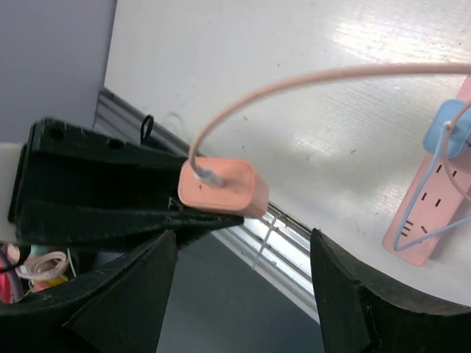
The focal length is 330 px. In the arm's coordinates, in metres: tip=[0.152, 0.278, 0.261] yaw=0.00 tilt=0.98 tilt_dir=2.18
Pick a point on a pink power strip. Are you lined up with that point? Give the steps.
Pink power strip: at (437, 203)
Where the gripper would land if lowered vertically: (408, 193)
Gap right in the image: about 0.032 m
Gap up in the image: about -0.005 m
Image right, in the arm's axes = (cos(yaw), sin(yaw)) = (cos(0.00), sin(0.00)) = (1.000, 0.000)
Image up, in the arm's axes = (-sin(yaw), cos(yaw)) = (0.000, 1.000)
Move = gap right * image right + gap up * image up = 0.032 * (1.000, 0.000) + (-0.005) * (0.000, 1.000) = (0.032, -0.005) m
New position = tip + move = (0.152, 0.278) + (0.032, -0.005) = (0.184, 0.273) m
Distance to move = sqrt(0.032^2 + (-0.005)^2) = 0.032 m
Lined up (within 0.02 m)? 0.032 >= 0.02, so no
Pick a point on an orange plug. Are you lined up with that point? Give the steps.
Orange plug: at (243, 195)
Where the gripper would land if lowered vertically: (408, 193)
Gap right in the image: about -0.016 m
Gap up in the image: about 0.017 m
Image right, in the arm's axes = (cos(yaw), sin(yaw)) = (cos(0.00), sin(0.00)) = (1.000, 0.000)
Image up, in the arm's axes = (-sin(yaw), cos(yaw)) = (0.000, 1.000)
Move = gap right * image right + gap up * image up = -0.016 * (1.000, 0.000) + 0.017 * (0.000, 1.000) = (-0.016, 0.017) m
New position = tip + move = (0.152, 0.278) + (-0.016, 0.017) = (0.136, 0.295) m
Distance to move = sqrt((-0.016)^2 + 0.017^2) = 0.023 m
Lined up (within 0.02 m)? 0.023 >= 0.02, so no
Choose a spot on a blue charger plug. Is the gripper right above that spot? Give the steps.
Blue charger plug: at (468, 123)
Where the gripper would land if lowered vertically: (408, 193)
Gap right in the image: about 0.057 m
Gap up in the image: about 0.062 m
Image right, in the arm's axes = (cos(yaw), sin(yaw)) = (cos(0.00), sin(0.00)) = (1.000, 0.000)
Image up, in the arm's axes = (-sin(yaw), cos(yaw)) = (0.000, 1.000)
Move = gap right * image right + gap up * image up = 0.057 * (1.000, 0.000) + 0.062 * (0.000, 1.000) = (0.057, 0.062) m
New position = tip + move = (0.152, 0.278) + (0.057, 0.062) = (0.209, 0.340) m
Distance to move = sqrt(0.057^2 + 0.062^2) = 0.084 m
Lined up (within 0.02 m)? 0.084 >= 0.02, so no
